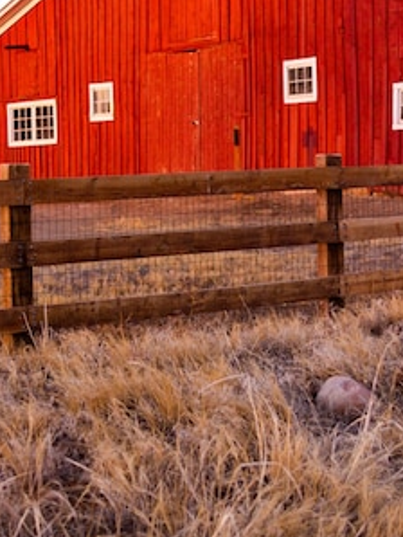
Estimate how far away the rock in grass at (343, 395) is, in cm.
512.3
